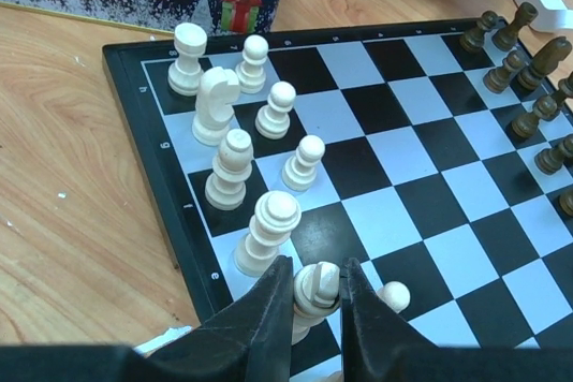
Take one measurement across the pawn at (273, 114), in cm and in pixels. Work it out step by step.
Actual span ≈ 2.7 cm
Edges: (269, 137), (281, 81)
Apparent span = √((281 − 269)² + (137 − 81)²) = 57 px
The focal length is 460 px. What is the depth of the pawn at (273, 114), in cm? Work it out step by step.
Depth = focal length × actual span ÷ apparent span = 460 × 2.7 ÷ 57 = 21.8 cm
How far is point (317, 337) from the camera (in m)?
0.18
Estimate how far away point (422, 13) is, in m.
0.34
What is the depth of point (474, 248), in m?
0.23
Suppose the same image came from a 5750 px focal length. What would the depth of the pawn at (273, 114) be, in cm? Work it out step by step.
Depth = focal length × actual span ÷ apparent span = 5750 × 2.7 ÷ 57 = 272.4 cm
